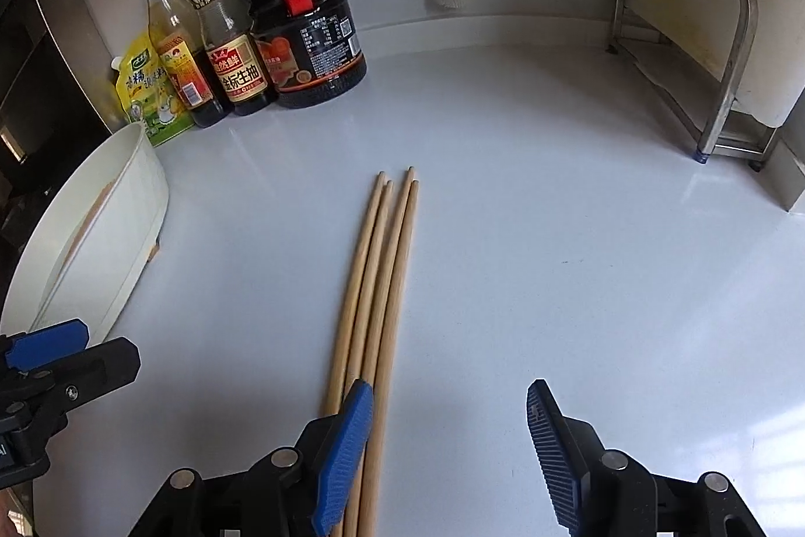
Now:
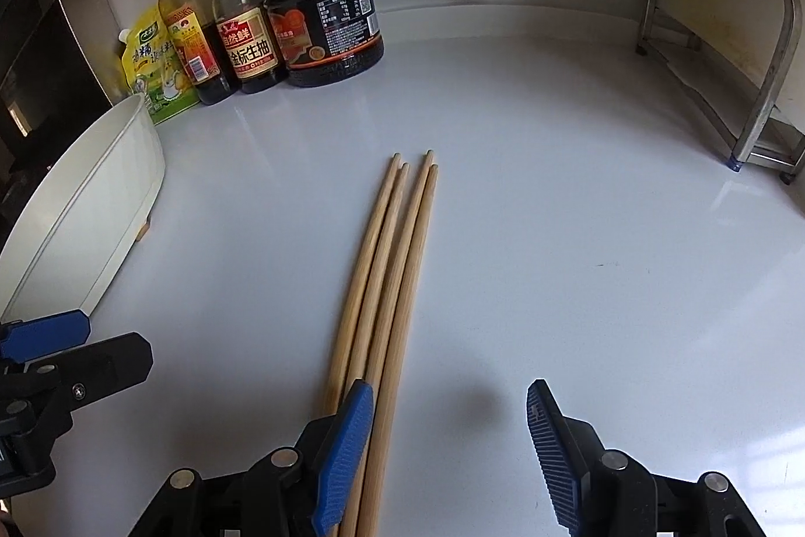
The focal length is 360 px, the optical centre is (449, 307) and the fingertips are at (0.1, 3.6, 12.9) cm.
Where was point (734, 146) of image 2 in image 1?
[699, 139]
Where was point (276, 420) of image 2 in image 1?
[285, 415]
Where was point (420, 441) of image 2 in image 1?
[416, 431]
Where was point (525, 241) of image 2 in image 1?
[500, 245]
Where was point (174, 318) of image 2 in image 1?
[183, 329]
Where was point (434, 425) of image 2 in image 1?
[429, 420]
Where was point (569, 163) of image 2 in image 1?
[540, 168]
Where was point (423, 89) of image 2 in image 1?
[404, 105]
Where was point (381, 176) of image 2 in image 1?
[369, 192]
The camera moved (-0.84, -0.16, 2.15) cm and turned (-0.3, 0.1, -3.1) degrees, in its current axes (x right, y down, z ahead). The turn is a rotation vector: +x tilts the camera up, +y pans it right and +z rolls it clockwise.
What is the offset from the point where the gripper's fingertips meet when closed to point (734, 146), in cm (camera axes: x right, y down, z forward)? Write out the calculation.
In image 1: (699, 139)
Lens distortion: too large to triangulate
Estimated depth ≈ 18.3 cm
Right of the camera ≈ 21.2 cm
Down from the camera ≈ -12.0 cm
From the fingertips = (right, down, depth) - fingertips = (21.2, -12.0, 18.3) - (0.1, 3.6, 12.9) = (21.1, -15.6, 5.4) cm
Would the fingertips close on that exact spot? no
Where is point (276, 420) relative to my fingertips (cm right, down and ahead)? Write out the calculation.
In image 1: (285, 415)
Lens distortion: too large to triangulate
Estimated depth ≈ 13.7 cm
Right of the camera ≈ -7.5 cm
Down from the camera ≈ 4.9 cm
From the fingertips = (right, down, depth) - fingertips = (-7.5, 4.9, 13.7) - (0.1, 3.6, 12.9) = (-7.6, 1.3, 0.8) cm
Would the fingertips close on that exact spot? no
